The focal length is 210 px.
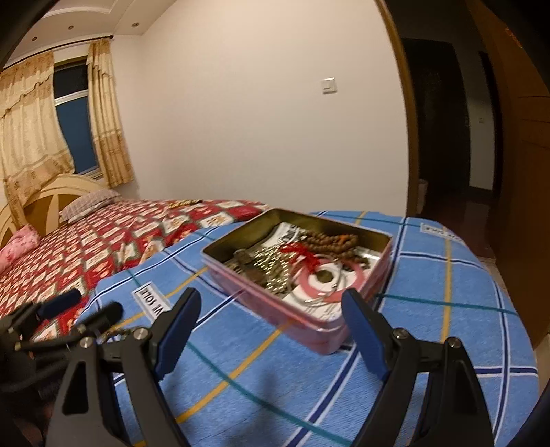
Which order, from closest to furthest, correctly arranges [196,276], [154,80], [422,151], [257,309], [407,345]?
[407,345], [257,309], [196,276], [154,80], [422,151]

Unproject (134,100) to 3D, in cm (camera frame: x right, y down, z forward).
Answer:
(-148.4, -148.3, 161.9)

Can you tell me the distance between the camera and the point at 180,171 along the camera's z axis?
1988mm

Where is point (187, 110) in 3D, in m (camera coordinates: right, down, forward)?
(-0.730, -1.125, 1.557)

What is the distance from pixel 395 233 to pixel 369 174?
100.1 centimetres

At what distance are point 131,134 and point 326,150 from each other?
2.007m

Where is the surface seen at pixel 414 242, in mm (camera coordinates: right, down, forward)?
(205, 11, 247)

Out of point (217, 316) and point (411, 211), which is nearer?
point (217, 316)

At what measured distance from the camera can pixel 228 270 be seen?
21.7cm

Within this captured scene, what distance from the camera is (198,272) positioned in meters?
0.294

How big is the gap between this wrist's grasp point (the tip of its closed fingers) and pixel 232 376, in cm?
9.2

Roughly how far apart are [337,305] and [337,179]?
46.50 inches

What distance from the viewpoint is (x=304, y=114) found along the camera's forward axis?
1.135m

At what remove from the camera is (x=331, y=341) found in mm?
146

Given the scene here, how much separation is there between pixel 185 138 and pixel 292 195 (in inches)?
46.53

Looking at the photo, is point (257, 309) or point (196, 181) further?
point (196, 181)

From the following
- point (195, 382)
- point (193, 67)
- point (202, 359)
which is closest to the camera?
point (195, 382)

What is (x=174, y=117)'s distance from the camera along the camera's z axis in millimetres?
1677

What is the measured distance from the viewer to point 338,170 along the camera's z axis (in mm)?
1208

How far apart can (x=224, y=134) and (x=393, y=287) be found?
1.627 m

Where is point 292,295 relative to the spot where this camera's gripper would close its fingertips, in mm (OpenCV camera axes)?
(25, 31, 98)

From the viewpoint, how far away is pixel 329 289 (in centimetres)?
22.7

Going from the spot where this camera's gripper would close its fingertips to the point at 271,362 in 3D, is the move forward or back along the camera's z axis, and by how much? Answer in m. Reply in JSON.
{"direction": "forward", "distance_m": 0.029}

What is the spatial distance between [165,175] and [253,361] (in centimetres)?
244.3

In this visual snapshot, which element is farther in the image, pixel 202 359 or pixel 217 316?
pixel 217 316

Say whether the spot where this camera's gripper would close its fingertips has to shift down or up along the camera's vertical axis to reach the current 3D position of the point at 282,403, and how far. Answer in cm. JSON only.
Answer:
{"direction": "down", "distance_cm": 8.9}

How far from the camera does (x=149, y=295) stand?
0.257 m
